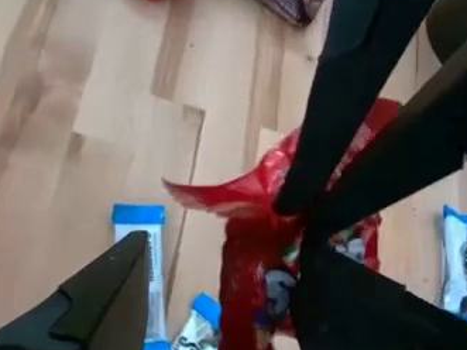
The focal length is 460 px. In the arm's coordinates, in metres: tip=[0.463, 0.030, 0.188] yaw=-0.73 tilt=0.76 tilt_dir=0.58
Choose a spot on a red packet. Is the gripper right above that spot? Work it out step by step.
Red packet: pixel (258, 275)
Spot straight below the gripper: (218, 251)
Gap right in the picture ≈ 0.001 m
Gap up in the picture ≈ -0.009 m
Picture right, in the arm's axes = (cos(yaw), sin(yaw)) = (cos(-0.73), sin(-0.73)) = (0.745, -0.667)
Picture up, in the arm's axes = (-sin(yaw), cos(yaw)) = (0.667, 0.745)
Move = gap right × picture right + gap up × picture up = 0.001 × (0.745, -0.667) + (-0.009) × (0.667, 0.745) = (-0.005, -0.007) m
New position = tip + move = (0.463, 0.030) + (-0.005, -0.007) = (0.458, 0.023) m
Length of the move = √((-0.005)² + (-0.007)²) = 0.009 m
Lined up (within 0.02 m)? 0.009 < 0.02, so yes
